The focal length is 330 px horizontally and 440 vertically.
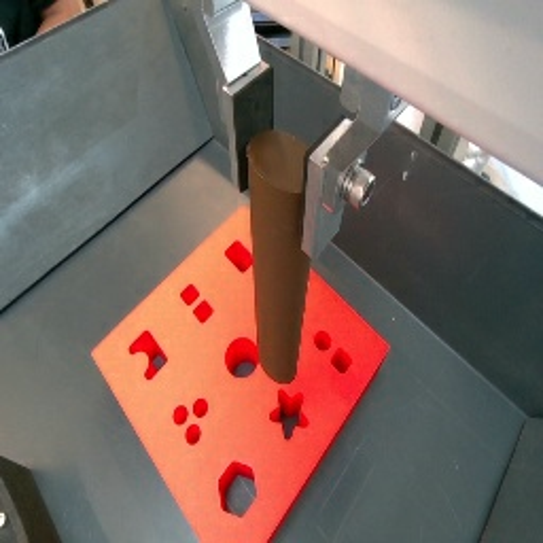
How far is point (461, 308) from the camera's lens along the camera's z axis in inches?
14.81

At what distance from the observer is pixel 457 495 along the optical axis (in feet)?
1.088

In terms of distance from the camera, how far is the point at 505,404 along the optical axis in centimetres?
37.0

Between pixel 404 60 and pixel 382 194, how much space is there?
35.1cm

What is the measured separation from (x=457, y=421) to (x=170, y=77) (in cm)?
55.4

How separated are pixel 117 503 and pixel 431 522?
0.314 m

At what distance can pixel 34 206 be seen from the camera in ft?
1.492

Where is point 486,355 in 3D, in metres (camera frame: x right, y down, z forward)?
(0.252, 0.072, 0.373)

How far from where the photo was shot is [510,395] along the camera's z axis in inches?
14.54

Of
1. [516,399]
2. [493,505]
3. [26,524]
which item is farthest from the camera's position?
[516,399]

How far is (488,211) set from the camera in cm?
32.5

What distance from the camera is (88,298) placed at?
442 mm

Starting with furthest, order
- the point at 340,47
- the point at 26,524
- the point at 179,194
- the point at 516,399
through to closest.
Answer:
the point at 179,194
the point at 516,399
the point at 26,524
the point at 340,47

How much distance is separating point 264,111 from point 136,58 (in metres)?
0.480

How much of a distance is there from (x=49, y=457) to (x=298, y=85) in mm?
444

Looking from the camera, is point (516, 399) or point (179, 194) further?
point (179, 194)

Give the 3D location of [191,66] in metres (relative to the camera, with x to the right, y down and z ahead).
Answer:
(-0.126, -0.263, 0.563)

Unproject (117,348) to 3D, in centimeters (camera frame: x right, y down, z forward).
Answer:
(-16.0, 6.3, 35.6)

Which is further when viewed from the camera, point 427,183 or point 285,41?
point 285,41

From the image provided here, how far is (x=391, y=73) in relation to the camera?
7.0cm

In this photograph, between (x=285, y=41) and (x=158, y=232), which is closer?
(x=158, y=232)

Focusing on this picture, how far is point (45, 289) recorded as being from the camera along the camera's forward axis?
45.1 centimetres

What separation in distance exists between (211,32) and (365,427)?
338 mm
